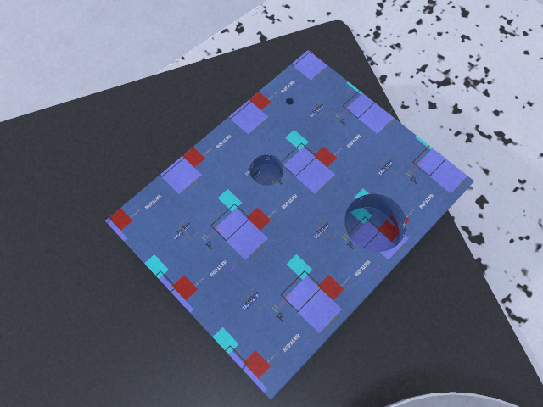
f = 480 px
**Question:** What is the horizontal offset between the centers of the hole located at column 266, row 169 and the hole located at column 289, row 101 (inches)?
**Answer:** 2 in

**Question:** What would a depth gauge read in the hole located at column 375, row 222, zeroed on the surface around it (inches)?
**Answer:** 1 in

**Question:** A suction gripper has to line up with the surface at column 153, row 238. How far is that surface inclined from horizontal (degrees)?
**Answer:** 0 degrees

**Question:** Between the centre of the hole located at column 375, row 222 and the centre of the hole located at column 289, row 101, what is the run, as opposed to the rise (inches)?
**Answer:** 4 in

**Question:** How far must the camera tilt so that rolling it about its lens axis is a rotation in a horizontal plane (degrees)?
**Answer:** 21 degrees

